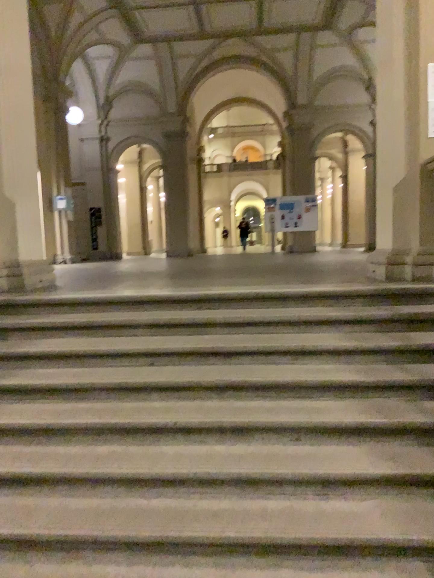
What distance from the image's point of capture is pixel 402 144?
167 inches

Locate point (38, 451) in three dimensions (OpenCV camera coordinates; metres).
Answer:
(-0.94, 0.89, 2.53)

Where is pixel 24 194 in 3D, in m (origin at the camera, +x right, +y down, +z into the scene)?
(-1.89, -0.87, 4.73)

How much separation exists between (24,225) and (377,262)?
134 inches

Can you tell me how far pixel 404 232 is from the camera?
432cm

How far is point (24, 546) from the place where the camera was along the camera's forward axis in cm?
252

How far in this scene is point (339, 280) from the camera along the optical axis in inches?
159

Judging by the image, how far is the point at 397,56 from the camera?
420 cm

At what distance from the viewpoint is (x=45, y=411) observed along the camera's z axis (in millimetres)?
2830

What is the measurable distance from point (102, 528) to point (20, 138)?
3.80m

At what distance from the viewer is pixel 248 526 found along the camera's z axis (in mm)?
2178

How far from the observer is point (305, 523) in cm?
216

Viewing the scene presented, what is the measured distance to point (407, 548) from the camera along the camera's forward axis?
84.6 inches

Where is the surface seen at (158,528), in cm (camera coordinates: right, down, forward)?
(-27, 114, 223)

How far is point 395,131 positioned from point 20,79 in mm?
3619
